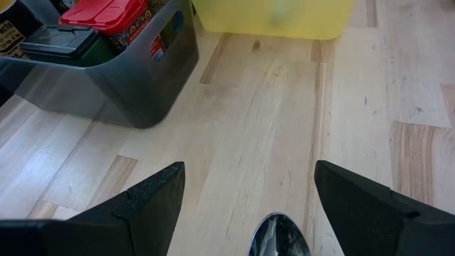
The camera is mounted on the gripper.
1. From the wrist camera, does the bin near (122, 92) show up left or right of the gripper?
Left
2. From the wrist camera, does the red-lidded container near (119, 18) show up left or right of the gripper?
Left
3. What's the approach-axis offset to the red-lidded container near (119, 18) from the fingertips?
0.093 m
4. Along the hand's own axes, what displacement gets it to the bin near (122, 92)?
Left by 0.094 m, up by 0.023 m, forward by 0.082 m
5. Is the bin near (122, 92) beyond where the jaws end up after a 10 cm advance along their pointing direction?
No
